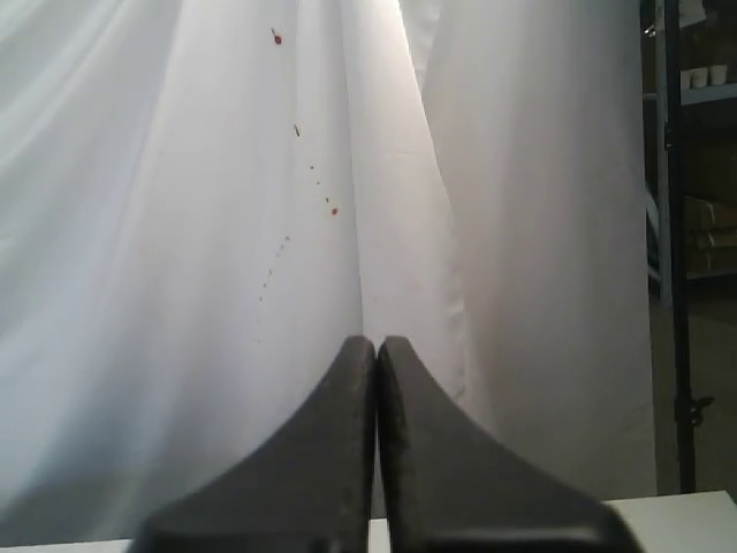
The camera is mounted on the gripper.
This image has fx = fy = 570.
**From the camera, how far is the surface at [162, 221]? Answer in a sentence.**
In camera coordinates, the surface at [162, 221] has a depth of 75.0 cm.

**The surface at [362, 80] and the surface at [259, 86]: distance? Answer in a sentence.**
As the crow flies, the surface at [362, 80] to the surface at [259, 86] is 14.2 cm.

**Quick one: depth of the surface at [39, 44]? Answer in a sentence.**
Measured from the camera, the surface at [39, 44] is 67.6 cm away.

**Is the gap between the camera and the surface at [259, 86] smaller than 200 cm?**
Yes.

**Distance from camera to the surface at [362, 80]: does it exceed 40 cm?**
Yes.

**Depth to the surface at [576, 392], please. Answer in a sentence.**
Measured from the camera, the surface at [576, 392] is 84.9 cm away.

